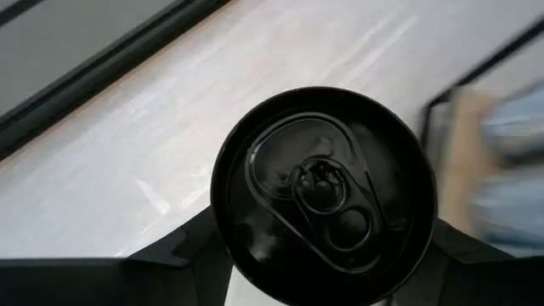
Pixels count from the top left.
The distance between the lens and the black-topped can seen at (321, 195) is 76 mm.
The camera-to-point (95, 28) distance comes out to 265 mm.
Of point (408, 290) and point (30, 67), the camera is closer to point (408, 290).
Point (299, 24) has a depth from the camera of 285 mm.
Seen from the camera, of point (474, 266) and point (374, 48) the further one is point (374, 48).
